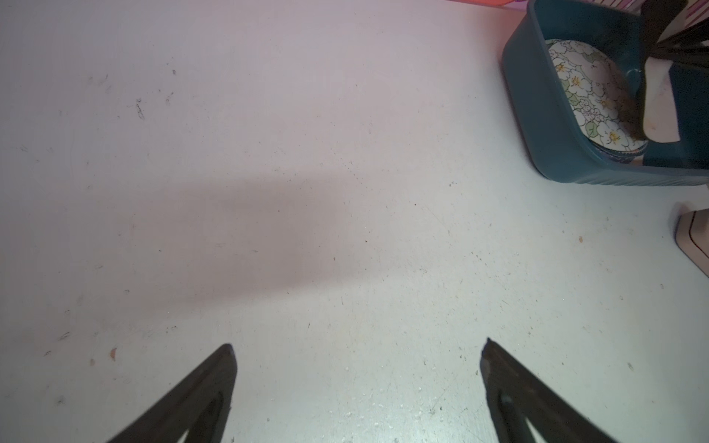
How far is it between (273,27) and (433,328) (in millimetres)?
371

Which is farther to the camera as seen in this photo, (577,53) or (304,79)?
(577,53)

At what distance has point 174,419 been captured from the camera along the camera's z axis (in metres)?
0.066

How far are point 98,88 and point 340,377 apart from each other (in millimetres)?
335

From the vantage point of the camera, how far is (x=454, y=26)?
0.383 metres

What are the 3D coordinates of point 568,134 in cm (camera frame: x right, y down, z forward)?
(23.9, -9.1, 27.6)

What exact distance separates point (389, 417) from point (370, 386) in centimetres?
2.8

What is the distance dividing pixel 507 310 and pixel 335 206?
0.685 feet

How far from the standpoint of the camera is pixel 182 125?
0.243m

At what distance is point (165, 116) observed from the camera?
241 mm

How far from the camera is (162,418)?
0.209 feet

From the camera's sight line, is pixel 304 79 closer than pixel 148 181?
No

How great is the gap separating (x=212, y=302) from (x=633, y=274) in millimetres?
489

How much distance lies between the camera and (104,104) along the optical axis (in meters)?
0.231

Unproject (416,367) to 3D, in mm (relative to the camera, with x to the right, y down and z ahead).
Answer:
(56, 124, 228)

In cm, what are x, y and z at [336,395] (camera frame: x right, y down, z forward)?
(-1.5, 13.4, 20.8)

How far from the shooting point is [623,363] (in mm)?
279

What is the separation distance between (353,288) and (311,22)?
31.8 cm

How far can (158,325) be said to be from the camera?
0.637ft

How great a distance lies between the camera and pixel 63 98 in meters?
0.225

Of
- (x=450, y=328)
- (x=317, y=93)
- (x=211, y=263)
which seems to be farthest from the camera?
(x=317, y=93)

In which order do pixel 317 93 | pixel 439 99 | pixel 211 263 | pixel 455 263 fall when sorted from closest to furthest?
pixel 211 263 → pixel 455 263 → pixel 317 93 → pixel 439 99

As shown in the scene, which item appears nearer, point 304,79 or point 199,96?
point 199,96
